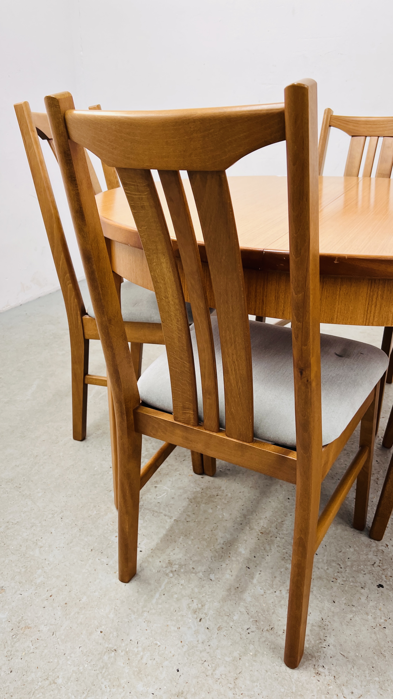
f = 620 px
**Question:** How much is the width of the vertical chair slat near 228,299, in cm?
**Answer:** The vertical chair slat near 228,299: about 4.6 cm.

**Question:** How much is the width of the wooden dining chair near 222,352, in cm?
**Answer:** The wooden dining chair near 222,352: about 41.0 cm.

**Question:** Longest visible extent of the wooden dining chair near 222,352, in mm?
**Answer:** Looks like 1037 mm.

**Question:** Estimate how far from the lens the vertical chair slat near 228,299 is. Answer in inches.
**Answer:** 40.9 in from the camera.

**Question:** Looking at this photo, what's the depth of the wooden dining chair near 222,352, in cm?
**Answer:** I'd say 110.3 cm.

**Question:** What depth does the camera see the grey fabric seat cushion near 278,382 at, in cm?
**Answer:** Roughly 128.5 cm from the viewpoint.

